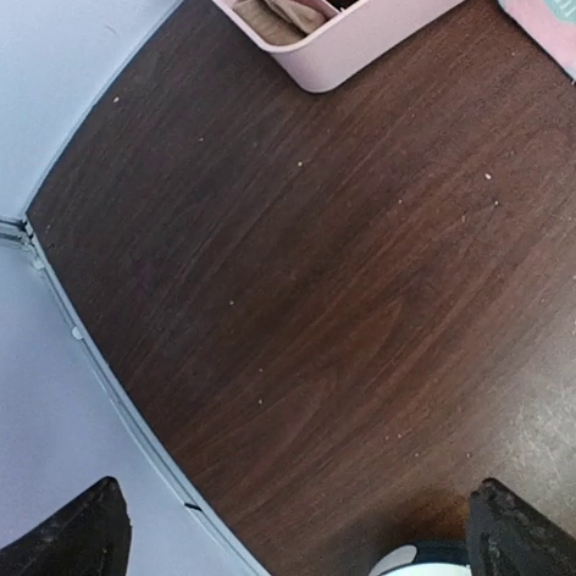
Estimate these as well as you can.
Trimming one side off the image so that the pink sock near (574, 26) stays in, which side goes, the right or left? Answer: Left
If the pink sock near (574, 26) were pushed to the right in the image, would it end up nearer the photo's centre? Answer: No
